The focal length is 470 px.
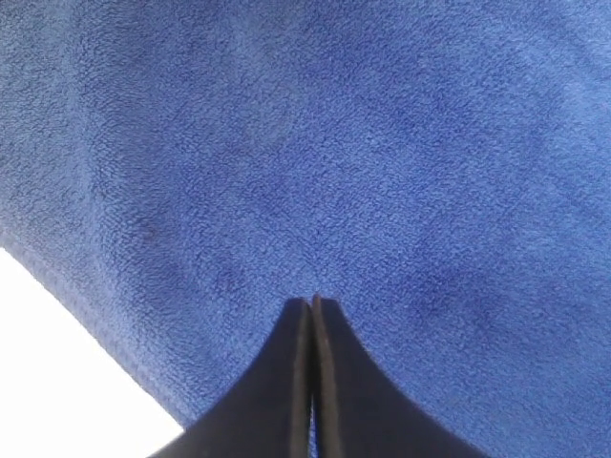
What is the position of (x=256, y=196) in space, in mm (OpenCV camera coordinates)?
(-15, -4, 148)

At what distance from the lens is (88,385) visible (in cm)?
17.3

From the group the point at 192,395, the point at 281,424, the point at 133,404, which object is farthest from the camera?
the point at 133,404

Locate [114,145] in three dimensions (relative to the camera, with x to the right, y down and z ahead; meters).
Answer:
(-0.057, -0.019, 0.143)

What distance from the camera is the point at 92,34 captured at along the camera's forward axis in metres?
0.148

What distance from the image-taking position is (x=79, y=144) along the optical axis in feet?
0.472

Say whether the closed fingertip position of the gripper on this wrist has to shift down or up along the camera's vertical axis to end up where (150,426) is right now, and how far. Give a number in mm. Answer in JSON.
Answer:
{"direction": "down", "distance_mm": 47}

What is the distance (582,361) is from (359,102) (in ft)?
0.340

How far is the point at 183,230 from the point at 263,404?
0.270ft

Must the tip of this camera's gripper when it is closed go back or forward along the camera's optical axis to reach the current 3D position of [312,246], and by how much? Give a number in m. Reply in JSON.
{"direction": "forward", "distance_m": 0.027}

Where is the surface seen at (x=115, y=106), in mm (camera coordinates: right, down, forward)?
(-57, -31, 145)

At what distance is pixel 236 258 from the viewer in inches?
5.73

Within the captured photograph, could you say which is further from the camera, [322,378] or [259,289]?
[259,289]

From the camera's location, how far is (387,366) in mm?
142

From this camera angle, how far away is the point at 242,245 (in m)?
0.146

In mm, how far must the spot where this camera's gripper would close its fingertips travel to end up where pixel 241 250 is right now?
39

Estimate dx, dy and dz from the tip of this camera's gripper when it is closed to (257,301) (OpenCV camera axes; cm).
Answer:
(-1.6, -0.3, 2.5)

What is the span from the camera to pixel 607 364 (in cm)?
14.1

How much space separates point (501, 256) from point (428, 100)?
54 millimetres

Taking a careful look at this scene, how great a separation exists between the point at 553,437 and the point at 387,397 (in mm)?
96

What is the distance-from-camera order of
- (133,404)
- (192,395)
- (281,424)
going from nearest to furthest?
(281,424)
(192,395)
(133,404)

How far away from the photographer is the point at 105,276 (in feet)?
0.455

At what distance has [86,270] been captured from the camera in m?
0.140

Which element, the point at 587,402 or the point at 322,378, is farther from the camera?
the point at 587,402

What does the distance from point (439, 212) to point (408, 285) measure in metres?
0.025

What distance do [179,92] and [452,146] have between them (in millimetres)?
88
